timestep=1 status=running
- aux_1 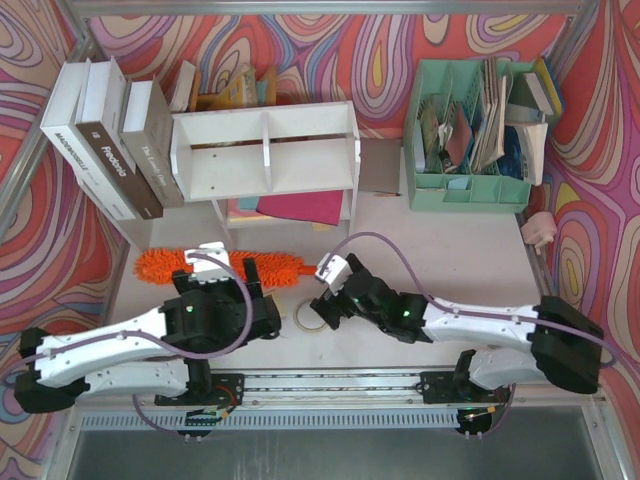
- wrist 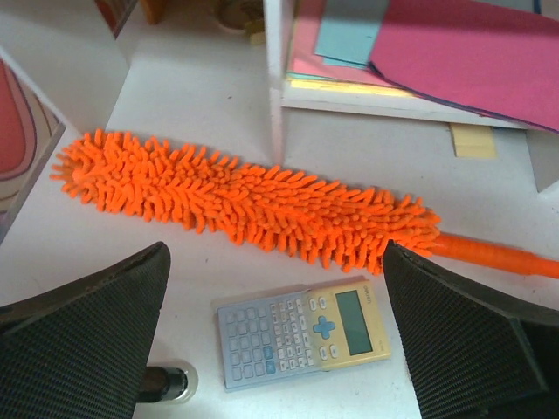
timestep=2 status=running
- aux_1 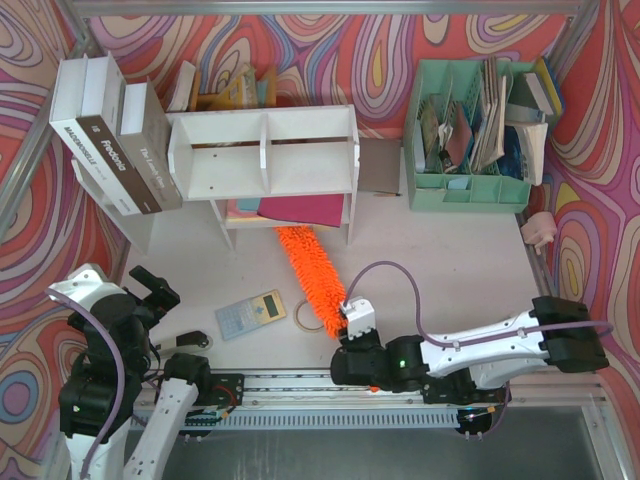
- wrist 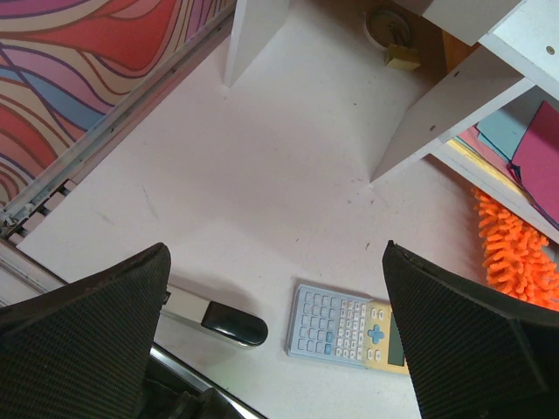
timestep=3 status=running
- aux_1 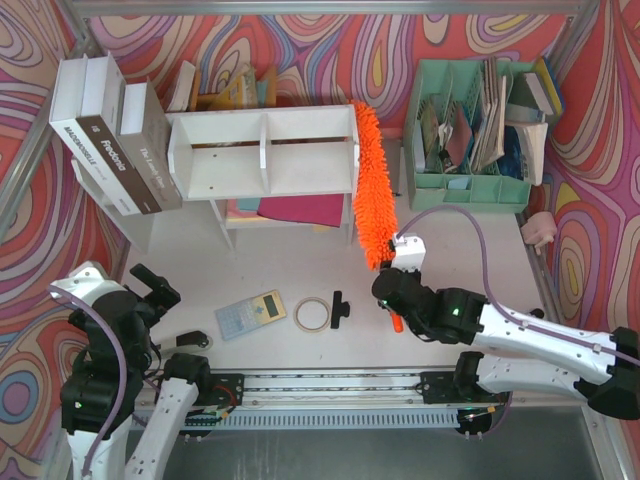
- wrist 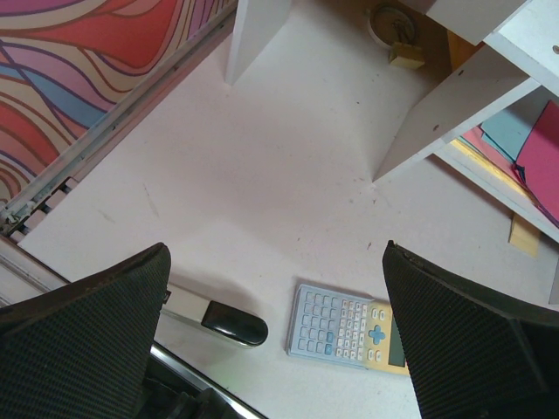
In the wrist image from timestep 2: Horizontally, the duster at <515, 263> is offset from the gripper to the right.
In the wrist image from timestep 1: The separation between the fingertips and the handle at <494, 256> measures 11.7 in.
